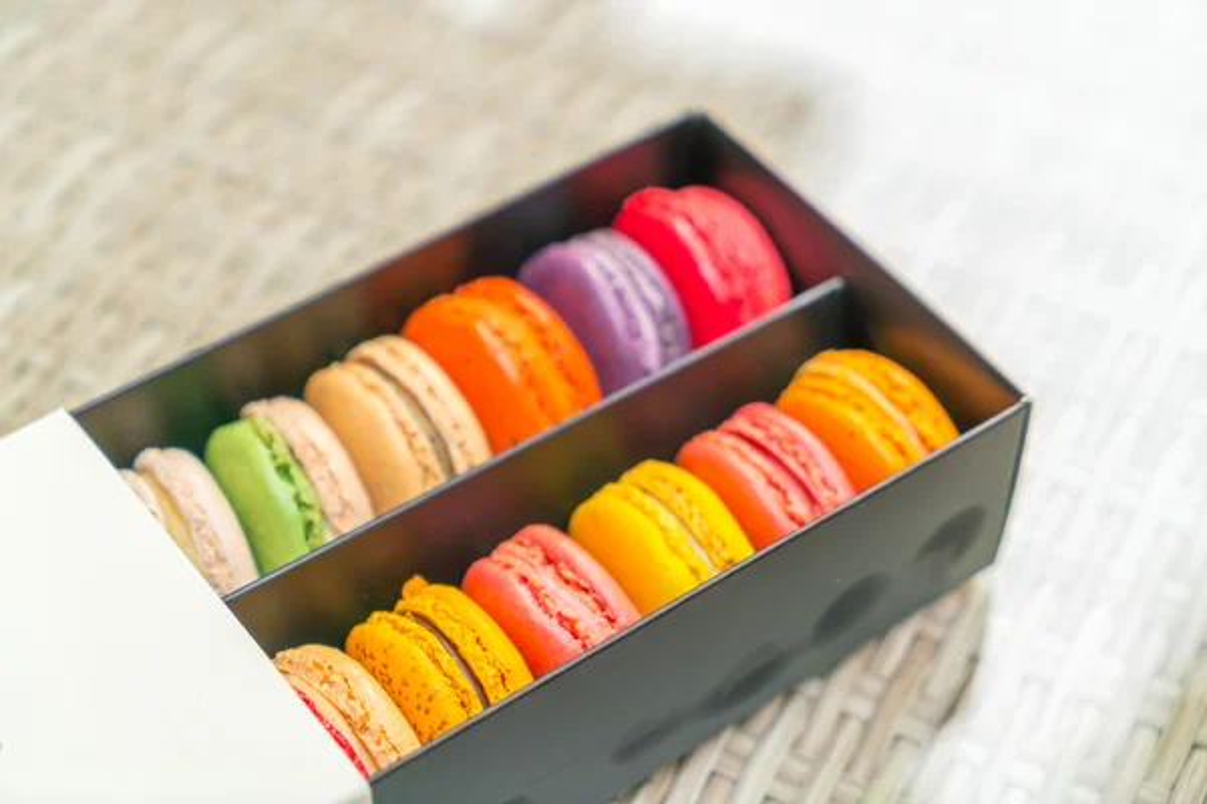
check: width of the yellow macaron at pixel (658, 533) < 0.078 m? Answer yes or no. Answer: Yes
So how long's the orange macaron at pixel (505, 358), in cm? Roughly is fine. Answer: 4
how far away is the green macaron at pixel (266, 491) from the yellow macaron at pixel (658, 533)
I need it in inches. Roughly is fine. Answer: 4
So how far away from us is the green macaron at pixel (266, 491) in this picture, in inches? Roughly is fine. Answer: 21
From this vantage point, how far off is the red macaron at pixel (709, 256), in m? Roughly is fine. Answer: 0.57
